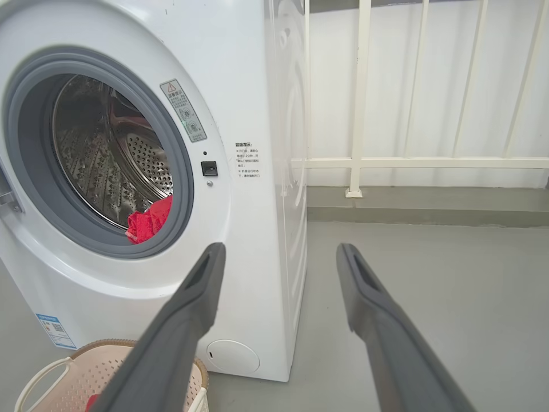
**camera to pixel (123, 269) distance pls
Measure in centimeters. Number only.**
51.0

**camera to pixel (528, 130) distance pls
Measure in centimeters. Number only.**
112.6

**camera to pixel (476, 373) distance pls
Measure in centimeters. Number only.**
54.9

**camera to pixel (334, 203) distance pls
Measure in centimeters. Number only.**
123.8

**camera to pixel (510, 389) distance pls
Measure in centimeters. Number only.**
50.8

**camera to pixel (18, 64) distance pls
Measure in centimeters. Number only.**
39.2

